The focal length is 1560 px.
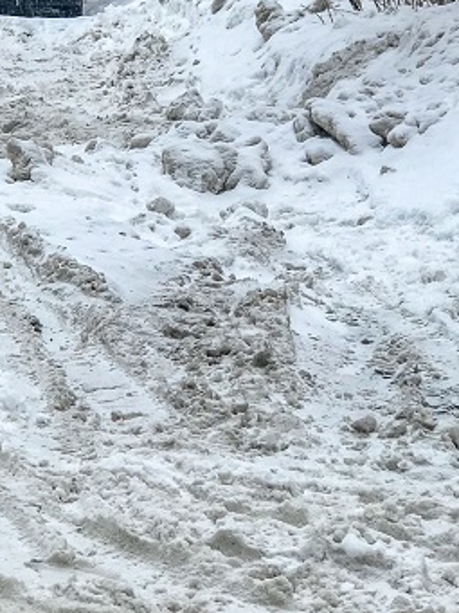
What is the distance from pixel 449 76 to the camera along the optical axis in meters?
8.43

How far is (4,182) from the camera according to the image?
7.68m

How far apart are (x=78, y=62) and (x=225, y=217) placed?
19.6 feet

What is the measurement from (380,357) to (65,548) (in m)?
2.02

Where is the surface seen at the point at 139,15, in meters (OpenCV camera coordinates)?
(-0.85, -2.77, 14.76)

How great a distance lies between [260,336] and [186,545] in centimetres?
182

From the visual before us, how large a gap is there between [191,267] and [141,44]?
6570 millimetres

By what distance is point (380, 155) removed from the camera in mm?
8170

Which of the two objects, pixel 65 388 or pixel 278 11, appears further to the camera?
pixel 278 11

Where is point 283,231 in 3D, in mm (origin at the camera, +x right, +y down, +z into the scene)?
(257, -357, 7492)

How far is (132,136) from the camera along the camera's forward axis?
30.1ft

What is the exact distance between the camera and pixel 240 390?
538 cm

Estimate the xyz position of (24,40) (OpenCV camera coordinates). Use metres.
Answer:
(-1.93, -2.50, 14.54)

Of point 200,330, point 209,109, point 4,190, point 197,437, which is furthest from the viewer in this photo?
point 209,109

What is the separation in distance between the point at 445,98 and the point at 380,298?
6.85 feet

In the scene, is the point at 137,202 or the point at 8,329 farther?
the point at 137,202

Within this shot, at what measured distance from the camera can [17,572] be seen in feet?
13.1

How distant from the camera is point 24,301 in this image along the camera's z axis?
20.0ft

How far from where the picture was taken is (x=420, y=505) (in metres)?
4.48

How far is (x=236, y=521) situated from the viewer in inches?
171

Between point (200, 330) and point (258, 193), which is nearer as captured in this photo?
point (200, 330)

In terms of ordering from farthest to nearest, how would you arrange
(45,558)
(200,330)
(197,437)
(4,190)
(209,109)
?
(209,109)
(4,190)
(200,330)
(197,437)
(45,558)

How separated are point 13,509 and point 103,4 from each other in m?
14.4
